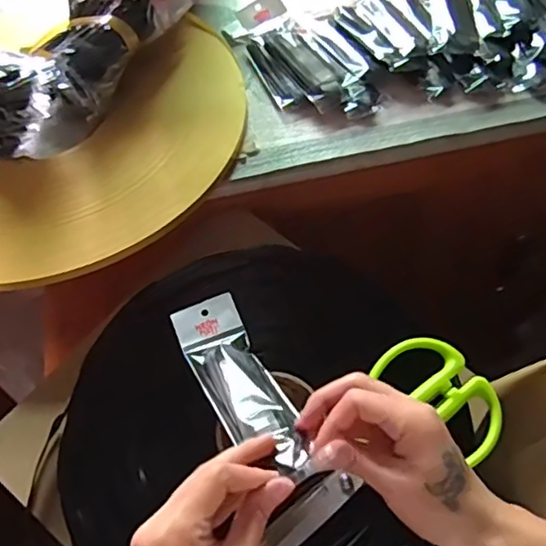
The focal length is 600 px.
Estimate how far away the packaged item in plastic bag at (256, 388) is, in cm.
41.6
